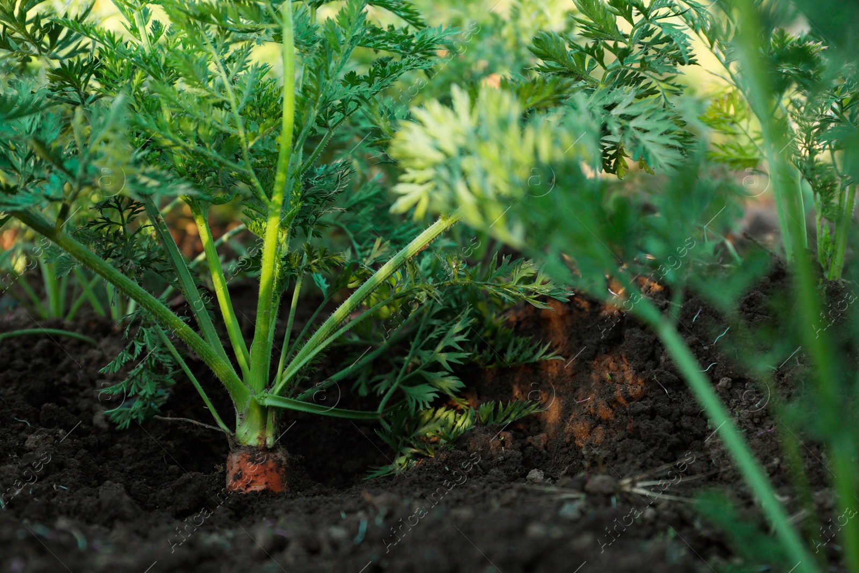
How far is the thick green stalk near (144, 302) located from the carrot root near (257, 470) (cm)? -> 11.1 cm
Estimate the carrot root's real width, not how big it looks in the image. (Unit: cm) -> 3.2 cm
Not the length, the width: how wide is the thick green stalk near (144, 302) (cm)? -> 0.7 cm
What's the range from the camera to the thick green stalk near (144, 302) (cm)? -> 41.5 cm
